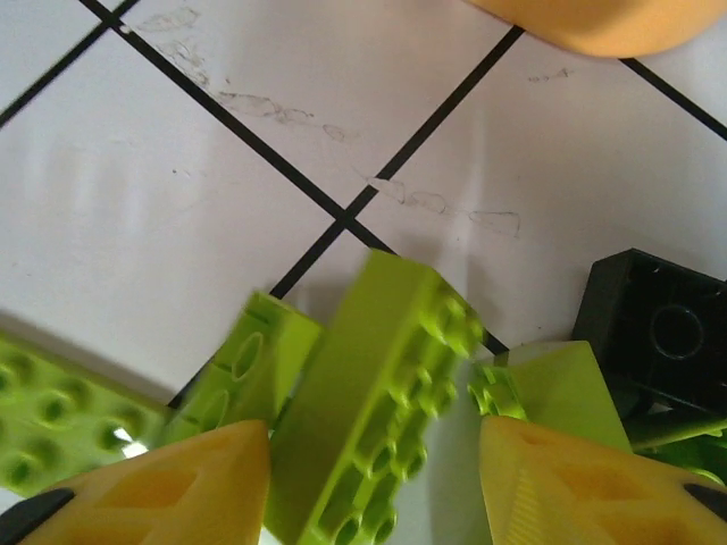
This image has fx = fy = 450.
Moving left or right — which one takes the gripper away from the black brick at pixel (659, 329)?
Left

Determine whether the lime plate at pixel (51, 414) must move left or right to become horizontally centred in the image.
Right

In this photo, which way must the black brick at pixel (659, 329) travel vertically to reach the lime plate at pixel (51, 414): up or down?
Down

